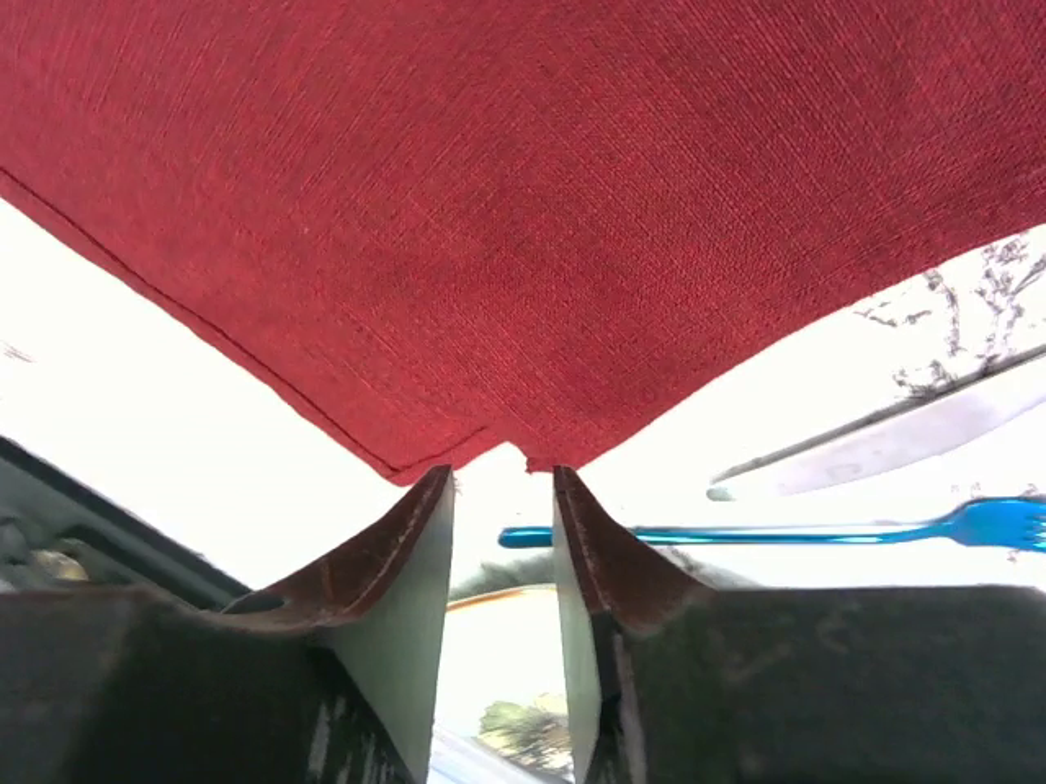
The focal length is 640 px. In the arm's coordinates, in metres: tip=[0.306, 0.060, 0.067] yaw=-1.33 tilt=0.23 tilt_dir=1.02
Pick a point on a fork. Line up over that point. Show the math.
Fork: at (1010, 523)
Spot straight below the gripper: (535, 343)
Error right in the image: about 0.156 m
Error up in the image: about -0.056 m
Image right, in the arm's axes = (cos(yaw), sin(yaw)) = (cos(-1.33), sin(-1.33)) = (0.238, -0.971)
Image up, in the arm's axes = (-sin(yaw), cos(yaw)) = (0.971, 0.238)
Move = error right * image right + error up * image up = 0.156 * (0.238, -0.971) + (-0.056) * (0.971, 0.238) = (-0.017, -0.165) m
New position = tip + move = (0.306, 0.060) + (-0.017, -0.165) = (0.289, -0.105) m
Distance to move = sqrt((-0.017)^2 + (-0.165)^2) = 0.166 m
Lined up already (within 0.02 m)? 0.166 >= 0.02, so no
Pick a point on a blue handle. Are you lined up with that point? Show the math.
Blue handle: at (525, 538)
Spot straight below the gripper: (535, 343)
Error right in the image: about -0.004 m
Error up in the image: about -0.098 m
Image right, in the arm's axes = (cos(yaw), sin(yaw)) = (cos(-1.33), sin(-1.33)) = (0.238, -0.971)
Image up, in the arm's axes = (-sin(yaw), cos(yaw)) = (0.971, 0.238)
Move = error right * image right + error up * image up = -0.004 * (0.238, -0.971) + (-0.098) * (0.971, 0.238) = (-0.096, -0.019) m
New position = tip + move = (0.306, 0.060) + (-0.096, -0.019) = (0.210, 0.041) m
Distance to move = sqrt((-0.096)^2 + (-0.019)^2) = 0.098 m
Lined up (within 0.02 m)? 0.098 >= 0.02, so no
